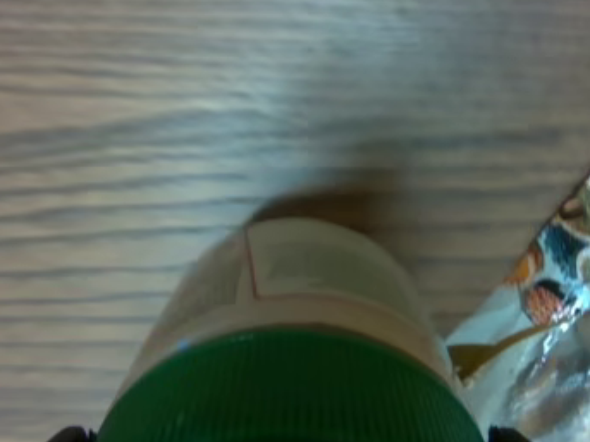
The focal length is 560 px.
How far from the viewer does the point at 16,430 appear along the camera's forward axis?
19.4cm

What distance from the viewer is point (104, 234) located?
178 mm

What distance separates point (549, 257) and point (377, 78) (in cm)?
7.4

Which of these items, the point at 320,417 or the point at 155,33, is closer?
the point at 320,417

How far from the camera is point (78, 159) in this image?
0.174 meters

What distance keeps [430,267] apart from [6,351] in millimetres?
145

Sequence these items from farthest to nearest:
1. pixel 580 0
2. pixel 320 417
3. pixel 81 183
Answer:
pixel 81 183
pixel 580 0
pixel 320 417

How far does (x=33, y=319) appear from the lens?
18.5cm

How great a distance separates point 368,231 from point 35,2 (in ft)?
0.391

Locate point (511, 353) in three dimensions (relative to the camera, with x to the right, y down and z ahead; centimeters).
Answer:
(6.9, 4.2, 17.3)

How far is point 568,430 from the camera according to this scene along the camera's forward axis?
17.4 centimetres

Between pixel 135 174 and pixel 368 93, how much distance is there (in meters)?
0.075

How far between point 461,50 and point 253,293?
4.12 inches

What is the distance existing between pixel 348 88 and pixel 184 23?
51 mm

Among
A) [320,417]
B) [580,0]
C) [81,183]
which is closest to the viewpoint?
[320,417]

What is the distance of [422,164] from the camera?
6.54 inches

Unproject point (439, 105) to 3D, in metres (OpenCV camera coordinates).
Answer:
(0.042, -0.033, 0.163)

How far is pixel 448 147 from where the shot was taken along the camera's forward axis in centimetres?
16.4

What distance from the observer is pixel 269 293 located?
0.092 meters

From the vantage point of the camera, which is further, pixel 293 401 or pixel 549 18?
pixel 549 18

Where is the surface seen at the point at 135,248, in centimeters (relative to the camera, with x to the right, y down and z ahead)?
(-5.1, 0.9, 17.8)

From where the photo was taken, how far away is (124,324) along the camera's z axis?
0.183 meters

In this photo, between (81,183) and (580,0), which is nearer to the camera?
(580,0)
